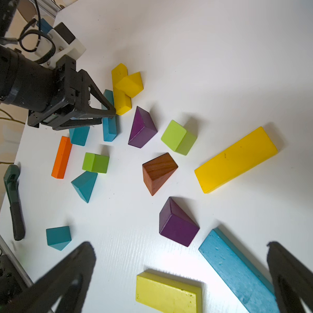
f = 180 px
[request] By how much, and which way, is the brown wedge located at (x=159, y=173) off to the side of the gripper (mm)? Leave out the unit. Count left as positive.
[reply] +26
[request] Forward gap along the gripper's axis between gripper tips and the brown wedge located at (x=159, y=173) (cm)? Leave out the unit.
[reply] 13.5
